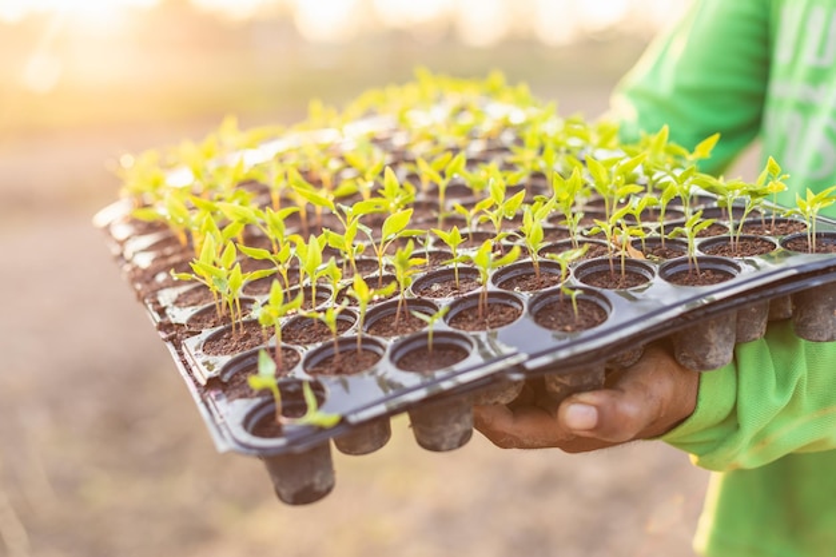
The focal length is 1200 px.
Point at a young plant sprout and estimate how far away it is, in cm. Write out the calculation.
Location: (221, 278)
Endpoints: (203, 242), (242, 319)
Size in pixels = √((242 − 203)² + (319 − 242)²) = 86 px
Real size ≈ 5.0 cm
Distance from the camera = focal length × real size / size in pixels = 1200 × 5.0 / 86 = 69.8 cm
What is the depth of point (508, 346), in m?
0.632
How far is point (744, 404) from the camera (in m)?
0.704
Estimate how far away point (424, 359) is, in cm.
65.1
